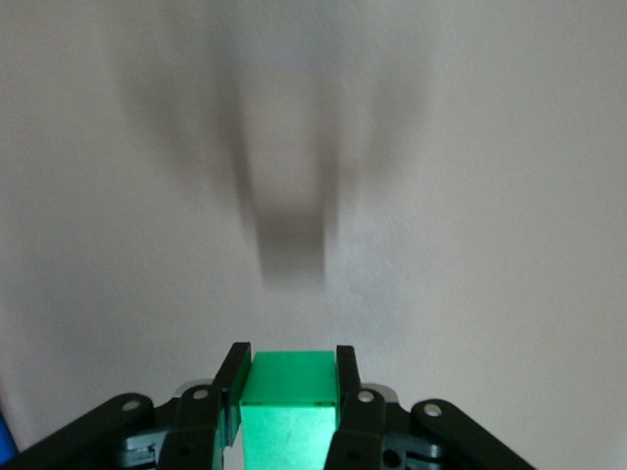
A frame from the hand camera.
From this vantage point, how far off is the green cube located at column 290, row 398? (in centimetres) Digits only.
12.1
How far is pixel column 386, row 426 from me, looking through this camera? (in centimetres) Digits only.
10.8
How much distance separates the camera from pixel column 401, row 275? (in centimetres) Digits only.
20.6
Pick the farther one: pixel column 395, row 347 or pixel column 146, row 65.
pixel column 395, row 347
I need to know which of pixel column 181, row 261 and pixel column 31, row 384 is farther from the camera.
pixel column 31, row 384
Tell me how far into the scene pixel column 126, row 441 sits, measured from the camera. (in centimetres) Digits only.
10.2
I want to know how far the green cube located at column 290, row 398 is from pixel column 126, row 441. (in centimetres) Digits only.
4.7
